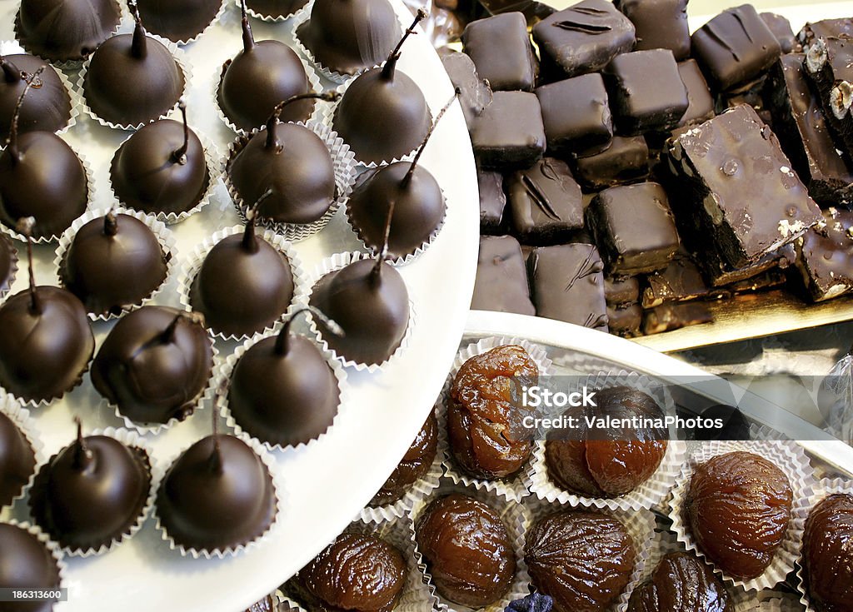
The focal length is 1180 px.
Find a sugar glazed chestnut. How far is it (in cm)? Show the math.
Pixel: (491, 411)
Edge pixels: (481, 476), (501, 347)
Size in pixels = sqrt((501 - 481)**2 + (476 - 347)**2) = 131 px
Real size ~ 3.5 cm
Distance = focal length * real size / size in pixels = 1180 * 3.5 / 131 = 31.5 cm
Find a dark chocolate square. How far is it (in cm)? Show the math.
Pixel: (633, 228)
Edge pixels: (616, 186), (651, 271)
Size in pixels = sqrt((651 - 616)**2 + (271 - 186)**2) = 92 px
Real size ~ 3.2 cm
Distance = focal length * real size / size in pixels = 1180 * 3.2 / 92 = 41.0 cm
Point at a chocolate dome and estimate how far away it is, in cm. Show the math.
Pixel: (154, 365)
Edge pixels: (109, 400), (202, 326)
Size in pixels = sqrt((202 - 109)**2 + (400 - 326)**2) = 119 px
Real size ~ 2.7 cm
Distance = focal length * real size / size in pixels = 1180 * 2.7 / 119 = 26.8 cm
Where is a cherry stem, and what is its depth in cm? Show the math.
Pixel: (427, 137)
Edge pixels: (401, 186), (457, 87)
Size in pixels = sqrt((457 - 401)**2 + (186 - 87)**2) = 114 px
Real size ~ 2.8 cm
Distance = focal length * real size / size in pixels = 1180 * 2.8 / 114 = 29.0 cm
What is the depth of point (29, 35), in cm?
30.1
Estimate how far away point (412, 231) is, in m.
0.293
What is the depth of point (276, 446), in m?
0.276
